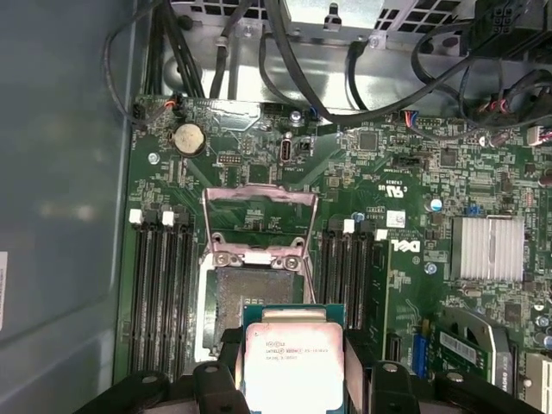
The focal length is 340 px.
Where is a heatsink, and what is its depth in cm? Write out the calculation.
Position in the image: (487, 245)
Endpoints: (452, 247), (522, 250)
Size in pixels = √((522 - 452)² + (250 - 247)²) = 70 px
True size ≈ 4.9 cm
Depth = focal length · true size / size in pixels = 340 · 4.9 / 70 = 23.8 cm
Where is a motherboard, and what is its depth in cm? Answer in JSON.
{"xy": [261, 203], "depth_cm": 23.5}
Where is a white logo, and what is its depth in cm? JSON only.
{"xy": [403, 246], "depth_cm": 23.8}
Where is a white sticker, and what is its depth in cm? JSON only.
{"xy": [395, 217], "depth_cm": 23.9}
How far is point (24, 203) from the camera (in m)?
0.136
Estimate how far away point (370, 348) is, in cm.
12.3
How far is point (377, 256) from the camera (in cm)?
22.0
